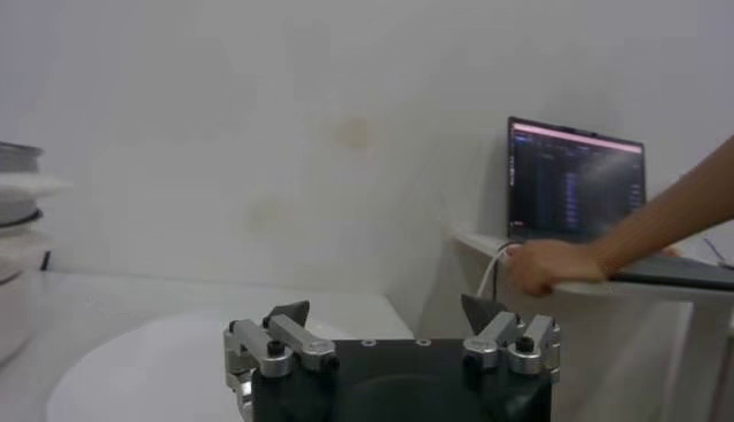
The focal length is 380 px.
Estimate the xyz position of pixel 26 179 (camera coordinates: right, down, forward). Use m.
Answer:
(-0.323, -0.036, 0.352)

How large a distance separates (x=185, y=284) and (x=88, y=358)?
30.3 cm

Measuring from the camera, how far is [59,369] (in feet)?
1.28

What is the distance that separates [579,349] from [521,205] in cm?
40.0

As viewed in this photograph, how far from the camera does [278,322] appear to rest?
173 mm

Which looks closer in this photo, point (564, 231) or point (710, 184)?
point (710, 184)

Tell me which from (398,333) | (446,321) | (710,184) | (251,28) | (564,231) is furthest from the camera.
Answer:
(446,321)

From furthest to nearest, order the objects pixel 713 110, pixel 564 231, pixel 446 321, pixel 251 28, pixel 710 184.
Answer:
pixel 713 110
pixel 446 321
pixel 564 231
pixel 251 28
pixel 710 184

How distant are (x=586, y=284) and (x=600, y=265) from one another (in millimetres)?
30

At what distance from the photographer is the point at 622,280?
0.48 metres

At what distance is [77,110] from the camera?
2.092 feet

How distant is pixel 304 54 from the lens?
0.69 m

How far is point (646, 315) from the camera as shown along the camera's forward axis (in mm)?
903

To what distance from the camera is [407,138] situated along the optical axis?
0.76m

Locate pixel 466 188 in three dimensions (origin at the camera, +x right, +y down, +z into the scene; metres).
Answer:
(0.205, -0.062, 0.805)

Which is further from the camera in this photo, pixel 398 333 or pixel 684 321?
pixel 684 321

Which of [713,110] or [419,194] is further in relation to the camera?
[713,110]

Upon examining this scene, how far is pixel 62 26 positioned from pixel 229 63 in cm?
26.9

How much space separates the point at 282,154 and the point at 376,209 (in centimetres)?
21.3

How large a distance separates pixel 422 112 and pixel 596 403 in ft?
2.65

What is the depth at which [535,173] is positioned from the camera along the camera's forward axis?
2.501ft

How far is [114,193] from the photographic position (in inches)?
25.92

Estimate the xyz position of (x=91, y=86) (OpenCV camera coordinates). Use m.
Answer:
(-0.476, -0.224, 0.639)
